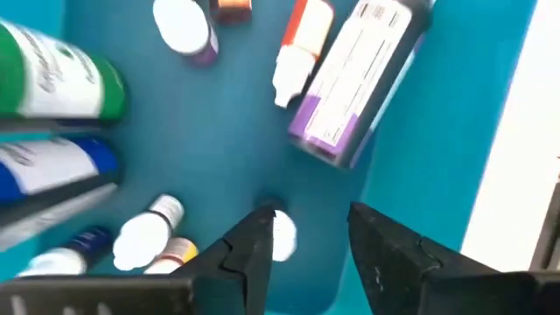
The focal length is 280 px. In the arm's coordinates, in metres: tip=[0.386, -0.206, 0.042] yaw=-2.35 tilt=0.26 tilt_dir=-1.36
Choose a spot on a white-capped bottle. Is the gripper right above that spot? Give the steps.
White-capped bottle: at (282, 236)
Spot straight below the gripper: (287, 182)
Gap right in the picture ~ -0.009 m
Gap up in the picture ~ -0.017 m
Picture right, in the arm's axes = (cos(yaw), sin(yaw)) = (cos(-2.35), sin(-2.35)) = (-0.703, -0.711)
Picture up, in the arm's axes = (-sin(yaw), cos(yaw)) = (0.711, -0.703)
Move = gap right * picture right + gap up * picture up = -0.009 * (-0.703, -0.711) + (-0.017) * (0.711, -0.703) = (-0.006, 0.018) m
Goal = tip + move = (0.386, -0.206) + (-0.006, 0.018) = (0.380, -0.188) m
Distance to move = sqrt((-0.006)**2 + 0.018**2) = 0.019 m
Lined up (within 0.02 m)? 0.019 < 0.02, so yes
